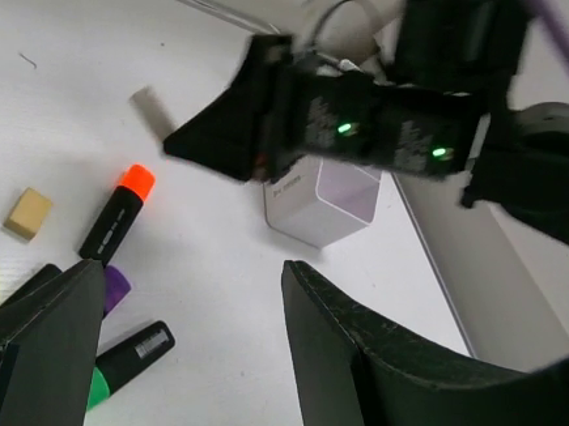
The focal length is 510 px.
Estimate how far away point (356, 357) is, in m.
0.077
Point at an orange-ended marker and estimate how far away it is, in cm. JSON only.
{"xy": [119, 213], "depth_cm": 41.2}
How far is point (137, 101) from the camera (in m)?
0.413
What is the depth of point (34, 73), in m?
0.440
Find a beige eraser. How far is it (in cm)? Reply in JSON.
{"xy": [29, 213], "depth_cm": 36.5}
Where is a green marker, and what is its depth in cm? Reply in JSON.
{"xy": [139, 350], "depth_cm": 37.0}
